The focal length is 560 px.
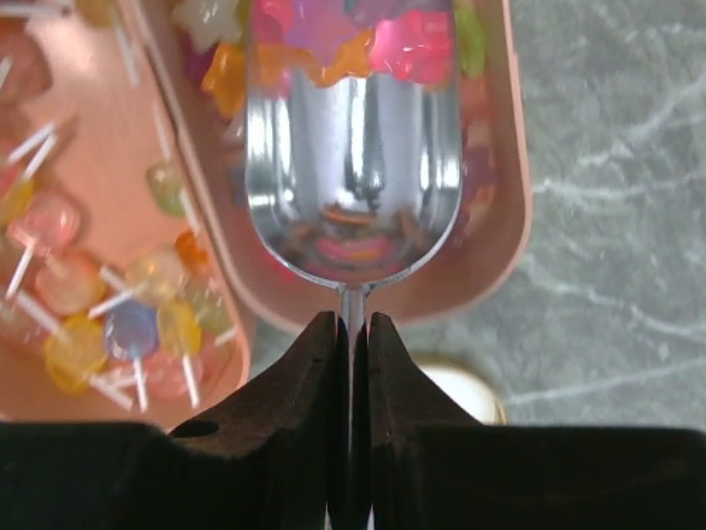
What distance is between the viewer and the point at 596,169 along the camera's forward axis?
21.7 cm

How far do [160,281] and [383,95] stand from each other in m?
0.126

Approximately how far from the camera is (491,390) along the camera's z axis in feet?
0.867

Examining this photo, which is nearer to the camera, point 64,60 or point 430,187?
point 430,187

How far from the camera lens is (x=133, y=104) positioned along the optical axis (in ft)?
0.636

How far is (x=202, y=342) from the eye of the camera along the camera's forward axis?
0.220 meters

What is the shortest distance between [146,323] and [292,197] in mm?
110

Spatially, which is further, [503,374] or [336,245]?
[503,374]

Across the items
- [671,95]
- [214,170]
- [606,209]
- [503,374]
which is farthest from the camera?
[503,374]

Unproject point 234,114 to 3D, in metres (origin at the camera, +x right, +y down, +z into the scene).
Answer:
(-0.039, -0.050, 0.184)

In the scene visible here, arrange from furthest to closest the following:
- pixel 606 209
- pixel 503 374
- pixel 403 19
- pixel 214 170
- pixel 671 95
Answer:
pixel 503 374
pixel 606 209
pixel 671 95
pixel 214 170
pixel 403 19

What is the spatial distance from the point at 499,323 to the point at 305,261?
135 mm

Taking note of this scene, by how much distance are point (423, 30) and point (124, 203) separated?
13.2 centimetres

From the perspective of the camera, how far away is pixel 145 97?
19.2cm

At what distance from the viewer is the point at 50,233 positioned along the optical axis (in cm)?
20.9

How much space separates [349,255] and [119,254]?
11.8 centimetres

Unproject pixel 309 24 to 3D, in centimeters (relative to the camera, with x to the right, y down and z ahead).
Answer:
(-1.0, -5.8, 13.3)

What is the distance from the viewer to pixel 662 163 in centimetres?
21.7

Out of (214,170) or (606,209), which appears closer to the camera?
(214,170)

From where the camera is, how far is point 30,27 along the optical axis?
0.592 ft

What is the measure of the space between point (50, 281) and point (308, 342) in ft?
0.464

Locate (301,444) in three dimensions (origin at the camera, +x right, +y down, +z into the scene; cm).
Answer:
(-0.6, 2.1, 6.6)

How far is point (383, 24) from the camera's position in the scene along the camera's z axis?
0.132 meters
